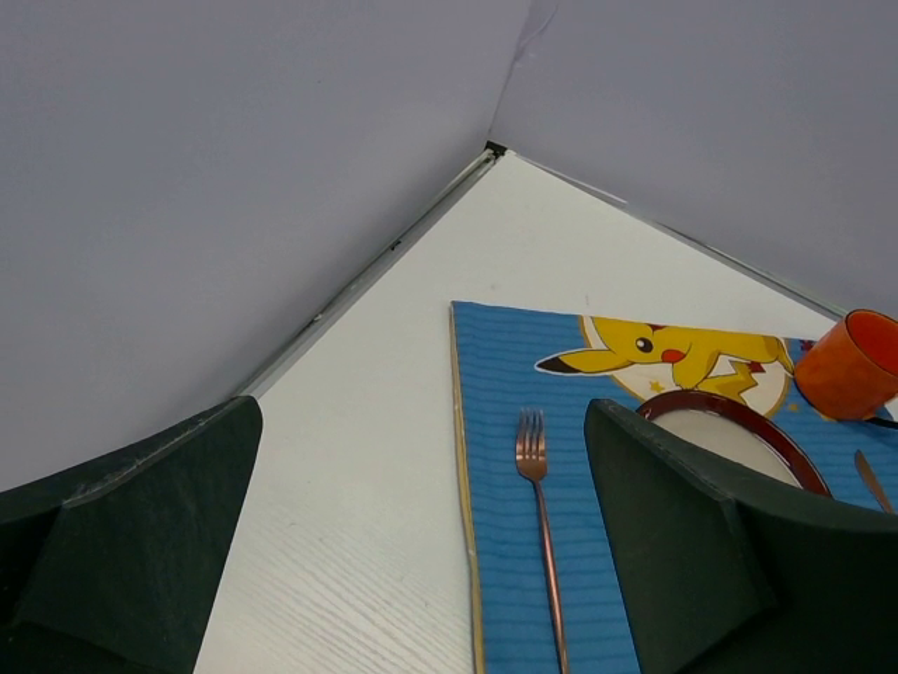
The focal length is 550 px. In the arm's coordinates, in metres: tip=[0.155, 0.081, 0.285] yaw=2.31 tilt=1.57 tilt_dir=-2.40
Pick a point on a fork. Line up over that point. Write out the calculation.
Fork: pixel (531, 454)
Going straight down, the gripper lands at: (355, 632)
Gap right in the picture ≈ 0.132 m
Gap up in the picture ≈ 0.141 m
Picture right, in the arm's axes = (cos(yaw), sin(yaw)) = (cos(2.31), sin(2.31)) = (-0.674, 0.739)
Picture up, in the arm's axes = (-sin(yaw), cos(yaw)) = (-0.739, -0.674)
Move = gap right × picture right + gap up × picture up = 0.132 × (-0.674, 0.739) + 0.141 × (-0.739, -0.674) = (-0.193, 0.003) m
Target = tip + move = (0.155, 0.081) + (-0.193, 0.003) = (-0.038, 0.084) m
Distance to move = √((-0.193)² + 0.003²) = 0.193 m
Lined up already (within 0.02 m)? 0.193 ≥ 0.02, so no
